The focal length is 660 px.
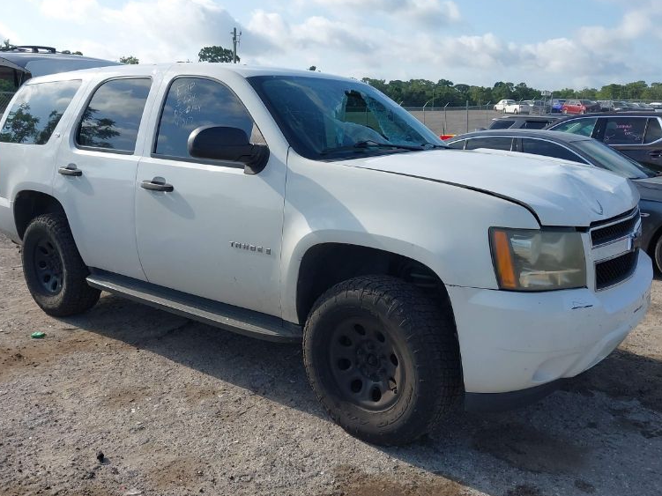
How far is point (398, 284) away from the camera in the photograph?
322cm

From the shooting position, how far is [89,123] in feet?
15.5

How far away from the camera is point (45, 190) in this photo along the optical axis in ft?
16.1

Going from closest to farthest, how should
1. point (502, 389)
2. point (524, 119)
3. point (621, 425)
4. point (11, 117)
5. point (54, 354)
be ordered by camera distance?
point (502, 389) < point (621, 425) < point (54, 354) < point (11, 117) < point (524, 119)

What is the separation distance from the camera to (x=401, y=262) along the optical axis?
3.47 metres

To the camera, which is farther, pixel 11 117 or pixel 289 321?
pixel 11 117

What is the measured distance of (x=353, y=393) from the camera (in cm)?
344

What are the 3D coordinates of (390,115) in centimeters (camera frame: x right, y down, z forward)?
(41, -91, 455)

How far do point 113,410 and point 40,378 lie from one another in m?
0.77

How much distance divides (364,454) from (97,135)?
2.90 meters

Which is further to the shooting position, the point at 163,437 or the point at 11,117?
the point at 11,117

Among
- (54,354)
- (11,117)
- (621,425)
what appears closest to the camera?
(621,425)

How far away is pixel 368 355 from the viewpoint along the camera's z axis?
3.37 m

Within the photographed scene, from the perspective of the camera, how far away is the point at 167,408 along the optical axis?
3.80m

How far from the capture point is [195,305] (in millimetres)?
4115

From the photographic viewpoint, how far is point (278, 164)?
3.59 m

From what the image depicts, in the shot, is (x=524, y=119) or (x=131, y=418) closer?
(x=131, y=418)

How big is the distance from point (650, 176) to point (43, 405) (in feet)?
21.0

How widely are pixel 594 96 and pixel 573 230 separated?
69686mm

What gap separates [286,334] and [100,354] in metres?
1.68

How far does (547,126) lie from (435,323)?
858cm

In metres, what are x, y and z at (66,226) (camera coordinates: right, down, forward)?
(-1.98, -0.16, 4.90)

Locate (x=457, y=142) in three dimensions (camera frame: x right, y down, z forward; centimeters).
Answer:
(164, -138, 860)
